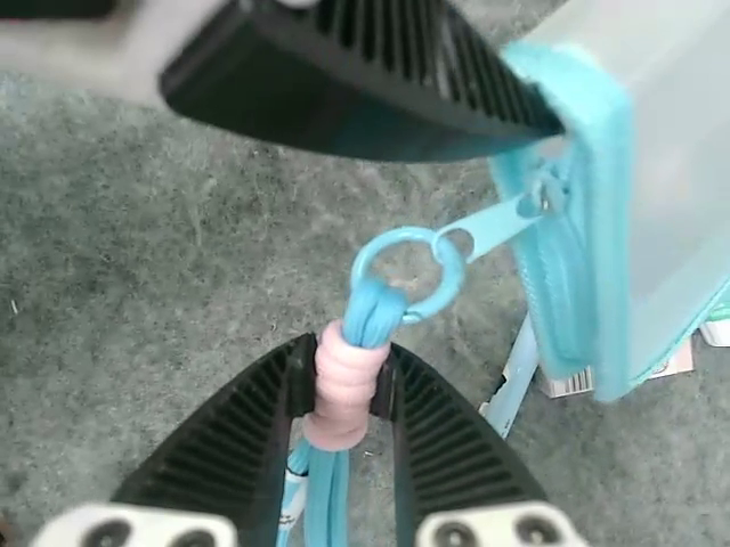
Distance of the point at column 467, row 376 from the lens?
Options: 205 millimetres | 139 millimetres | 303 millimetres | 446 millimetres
205 millimetres
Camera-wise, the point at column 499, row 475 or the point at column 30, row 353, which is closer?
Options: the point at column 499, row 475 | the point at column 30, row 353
the point at column 499, row 475
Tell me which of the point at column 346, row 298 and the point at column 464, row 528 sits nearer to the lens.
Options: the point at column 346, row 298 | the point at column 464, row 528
the point at column 464, row 528
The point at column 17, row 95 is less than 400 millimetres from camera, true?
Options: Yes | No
Yes
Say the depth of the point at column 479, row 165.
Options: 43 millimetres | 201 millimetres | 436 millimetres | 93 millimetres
201 millimetres
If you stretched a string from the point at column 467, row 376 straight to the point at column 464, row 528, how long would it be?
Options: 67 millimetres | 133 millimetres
133 millimetres
